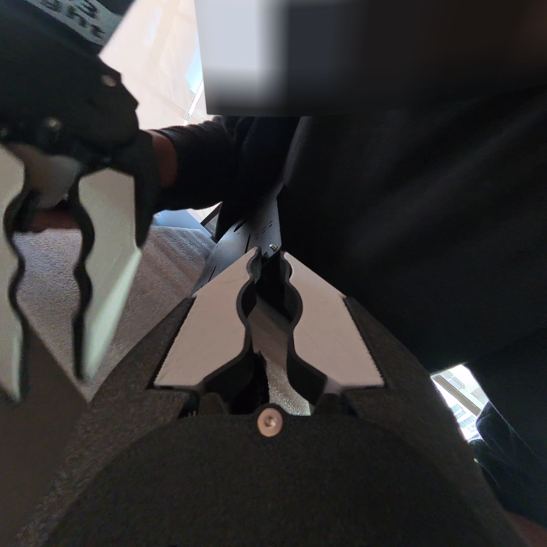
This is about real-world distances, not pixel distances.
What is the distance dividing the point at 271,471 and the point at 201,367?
0.033 meters

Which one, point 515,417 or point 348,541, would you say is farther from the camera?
point 515,417

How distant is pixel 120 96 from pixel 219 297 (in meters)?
0.127

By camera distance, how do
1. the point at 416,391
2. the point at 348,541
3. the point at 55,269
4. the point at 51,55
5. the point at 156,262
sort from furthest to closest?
the point at 156,262, the point at 55,269, the point at 51,55, the point at 416,391, the point at 348,541

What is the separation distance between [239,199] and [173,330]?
0.298 meters

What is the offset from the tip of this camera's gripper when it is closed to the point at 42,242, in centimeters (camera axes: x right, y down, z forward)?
(-19.9, -1.2, 4.5)

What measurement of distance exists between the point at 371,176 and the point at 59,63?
0.730ft

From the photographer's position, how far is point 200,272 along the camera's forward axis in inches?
12.19

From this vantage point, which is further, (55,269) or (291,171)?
(291,171)

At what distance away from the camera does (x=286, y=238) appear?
303 mm

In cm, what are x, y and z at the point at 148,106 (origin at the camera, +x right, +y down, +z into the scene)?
(-136.1, -180.9, 248.9)

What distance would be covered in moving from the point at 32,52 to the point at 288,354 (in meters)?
0.167

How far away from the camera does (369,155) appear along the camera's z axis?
0.210 metres

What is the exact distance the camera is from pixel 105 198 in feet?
0.376

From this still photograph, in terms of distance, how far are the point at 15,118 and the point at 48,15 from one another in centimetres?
5.2

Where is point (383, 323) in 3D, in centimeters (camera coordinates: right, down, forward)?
(11.7, 5.4, 24.6)

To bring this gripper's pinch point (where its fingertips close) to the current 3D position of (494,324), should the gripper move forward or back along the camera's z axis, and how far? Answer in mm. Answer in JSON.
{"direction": "forward", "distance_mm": 36}

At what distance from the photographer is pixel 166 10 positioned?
7.525 ft

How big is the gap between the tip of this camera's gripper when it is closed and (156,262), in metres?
0.179

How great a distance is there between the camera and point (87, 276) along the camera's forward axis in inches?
4.08

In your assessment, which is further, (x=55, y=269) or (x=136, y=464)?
(x=55, y=269)

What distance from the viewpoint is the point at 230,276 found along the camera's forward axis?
106 millimetres

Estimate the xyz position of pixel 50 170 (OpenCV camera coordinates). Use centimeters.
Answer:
(-11.3, -5.2, 11.6)

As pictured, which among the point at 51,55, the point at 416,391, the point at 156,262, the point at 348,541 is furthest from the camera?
the point at 156,262

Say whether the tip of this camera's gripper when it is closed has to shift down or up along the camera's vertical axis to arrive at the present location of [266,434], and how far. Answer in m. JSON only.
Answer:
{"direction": "down", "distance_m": 0.050}

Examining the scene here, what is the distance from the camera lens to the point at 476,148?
0.162 meters

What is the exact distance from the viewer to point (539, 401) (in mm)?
186
